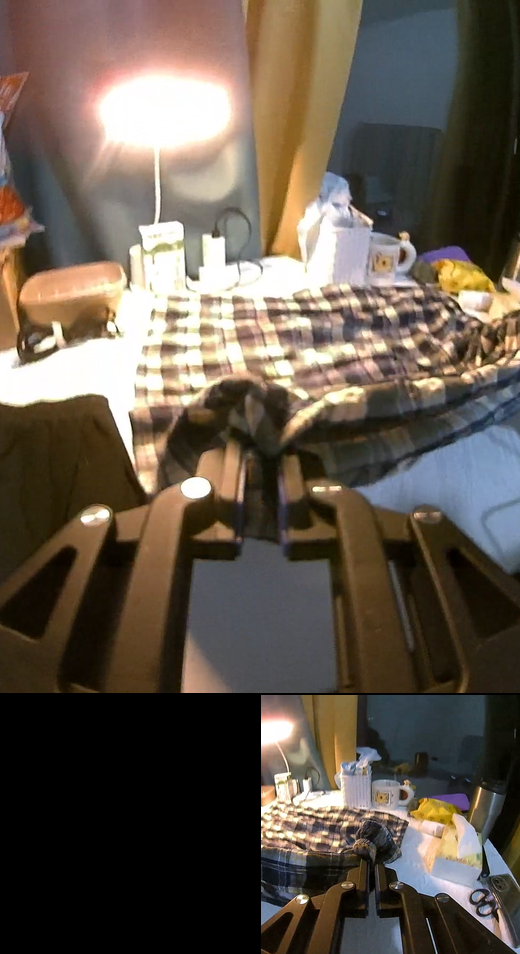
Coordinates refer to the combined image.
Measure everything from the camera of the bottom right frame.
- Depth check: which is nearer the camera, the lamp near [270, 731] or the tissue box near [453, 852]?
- the tissue box
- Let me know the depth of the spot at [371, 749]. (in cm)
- 49.4 cm
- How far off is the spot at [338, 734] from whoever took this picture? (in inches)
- 15.5 in
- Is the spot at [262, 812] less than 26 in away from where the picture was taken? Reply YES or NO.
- YES
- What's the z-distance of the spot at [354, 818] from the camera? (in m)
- 0.379 m
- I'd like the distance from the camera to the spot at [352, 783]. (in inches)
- 17.0 in
